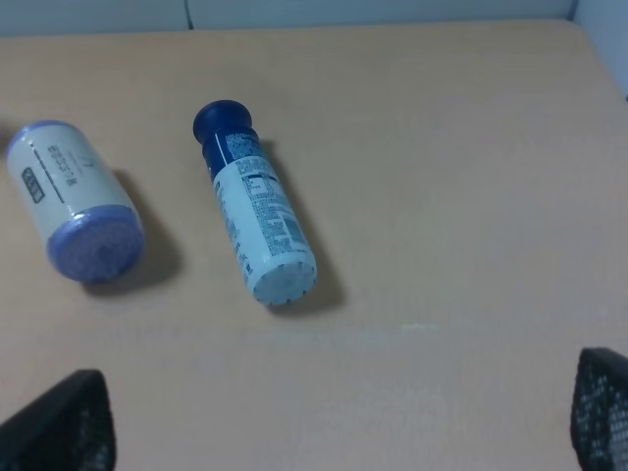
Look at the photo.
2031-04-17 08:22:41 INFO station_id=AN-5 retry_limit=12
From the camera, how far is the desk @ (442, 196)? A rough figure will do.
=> ~50 cm.
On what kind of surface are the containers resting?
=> A plain, light brown tabletop
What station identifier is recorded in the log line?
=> The station identifier recorded in the log line is AN-5.
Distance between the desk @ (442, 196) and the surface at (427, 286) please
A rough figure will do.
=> ~9 cm.
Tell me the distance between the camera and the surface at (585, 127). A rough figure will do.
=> ~56 cm.
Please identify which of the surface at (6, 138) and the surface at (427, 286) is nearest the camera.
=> The surface at (427, 286).
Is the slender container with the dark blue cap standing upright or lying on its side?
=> The container is lying on its side.
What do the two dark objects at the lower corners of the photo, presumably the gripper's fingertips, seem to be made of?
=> Black rubber or textured plastic
